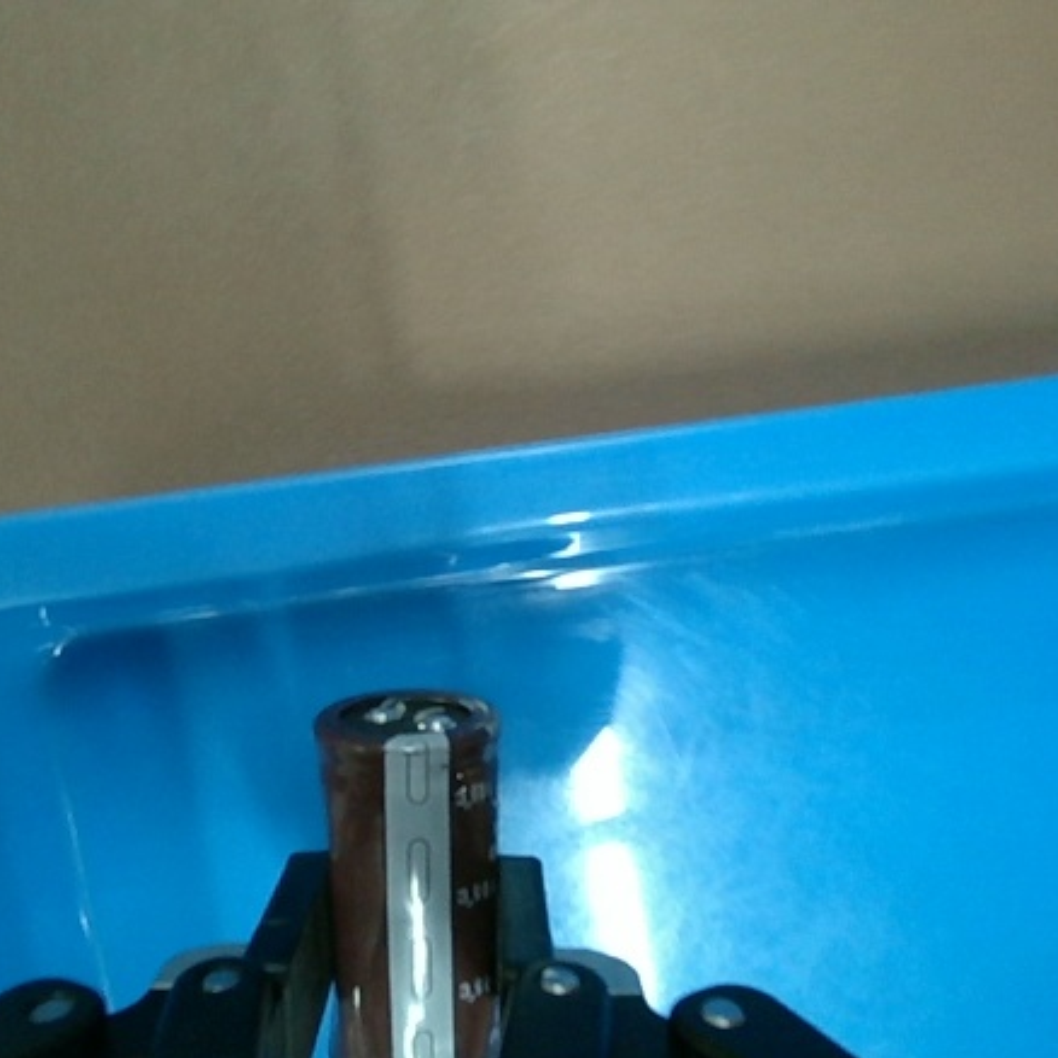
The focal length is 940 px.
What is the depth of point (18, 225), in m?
0.160
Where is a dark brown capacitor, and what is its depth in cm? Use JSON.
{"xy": [407, 754], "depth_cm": 13.8}
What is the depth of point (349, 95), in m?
0.159
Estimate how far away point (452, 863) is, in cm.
14.2
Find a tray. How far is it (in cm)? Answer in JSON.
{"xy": [863, 687], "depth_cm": 18.1}
